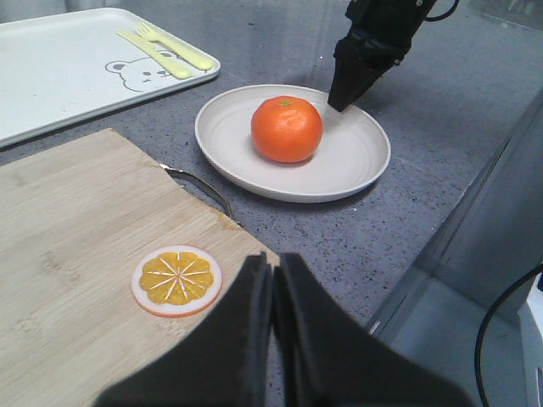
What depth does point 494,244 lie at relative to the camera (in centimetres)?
114.3

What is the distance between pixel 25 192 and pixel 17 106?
0.527 ft

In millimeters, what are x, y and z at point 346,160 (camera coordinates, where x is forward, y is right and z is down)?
(437, 78, -25)

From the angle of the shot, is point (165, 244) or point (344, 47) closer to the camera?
point (165, 244)

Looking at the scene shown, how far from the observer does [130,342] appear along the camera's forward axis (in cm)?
24.3

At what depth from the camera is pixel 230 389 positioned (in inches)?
2.36

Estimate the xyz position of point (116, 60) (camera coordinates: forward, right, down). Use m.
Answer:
(0.548, -0.204, -0.163)

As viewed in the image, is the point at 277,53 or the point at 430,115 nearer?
the point at 430,115

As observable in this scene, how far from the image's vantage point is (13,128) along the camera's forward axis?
16.11 inches

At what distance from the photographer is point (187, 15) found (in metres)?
0.720

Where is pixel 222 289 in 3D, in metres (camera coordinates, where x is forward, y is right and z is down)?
(0.276, -0.033, 0.069)

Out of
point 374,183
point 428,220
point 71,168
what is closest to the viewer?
point 71,168

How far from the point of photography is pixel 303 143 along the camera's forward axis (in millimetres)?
393

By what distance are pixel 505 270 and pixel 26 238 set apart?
3.979 ft

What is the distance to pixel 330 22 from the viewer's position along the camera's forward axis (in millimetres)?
777

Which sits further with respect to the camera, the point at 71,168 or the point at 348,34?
the point at 348,34

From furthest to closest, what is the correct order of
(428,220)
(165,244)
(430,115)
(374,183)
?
1. (430,115)
2. (374,183)
3. (428,220)
4. (165,244)

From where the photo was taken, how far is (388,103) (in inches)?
21.66

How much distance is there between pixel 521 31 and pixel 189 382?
1.025 metres

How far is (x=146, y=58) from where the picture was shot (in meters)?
0.562

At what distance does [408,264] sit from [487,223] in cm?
91.4

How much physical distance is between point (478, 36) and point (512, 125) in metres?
0.355

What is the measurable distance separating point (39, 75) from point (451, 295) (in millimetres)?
1306
